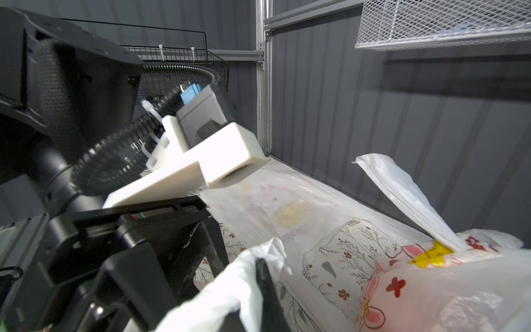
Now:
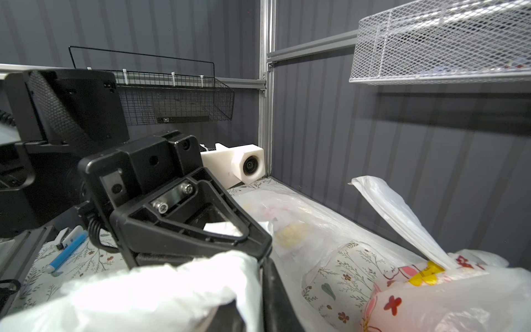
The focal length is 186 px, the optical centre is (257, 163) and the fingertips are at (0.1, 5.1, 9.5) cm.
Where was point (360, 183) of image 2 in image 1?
[365, 162]
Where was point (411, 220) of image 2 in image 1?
[419, 200]
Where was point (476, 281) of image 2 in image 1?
[488, 264]
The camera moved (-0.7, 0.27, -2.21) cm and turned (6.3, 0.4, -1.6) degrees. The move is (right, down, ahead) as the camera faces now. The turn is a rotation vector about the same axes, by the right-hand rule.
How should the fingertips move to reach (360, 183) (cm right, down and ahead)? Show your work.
Same point in image 1: (365, 162)
Lens distortion: small
With the camera's turn undone = (365, 162) rotated by (-6.3, -0.4, 1.6) degrees = (364, 185)
Disparity in x = 364 − 360 = 4 px, too small to triangulate
Depth ≈ 28.0 cm
Right of the camera = (x − centre x) × depth / focal length = (360 − 257) × 28.0 / 186 = 15.5 cm
Down from the camera = (y − centre y) × depth / focal length = (183 − 163) × 28.0 / 186 = 3.0 cm
Offset = (right, down, depth) − fingertips = (15.5, 3.0, 28.0) − (0.1, 5.1, 9.5) = (15.4, -2.1, 18.5) cm
Between the fingers? no
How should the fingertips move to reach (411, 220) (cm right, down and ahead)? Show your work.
Same point in image 1: (419, 200)
Lens distortion: small
With the camera's turn undone = (419, 200) rotated by (-6.3, -0.4, 1.6) degrees = (420, 226)
Disparity in x = 420 − 411 = 9 px, too small to triangulate
Depth ≈ 24.2 cm
Right of the camera ≈ 20.1 cm
Down from the camera ≈ 7.0 cm
Offset = (right, down, depth) − fingertips = (20.1, 7.0, 24.2) − (0.1, 5.1, 9.5) = (20.0, 1.9, 14.7) cm
Between the fingers? no
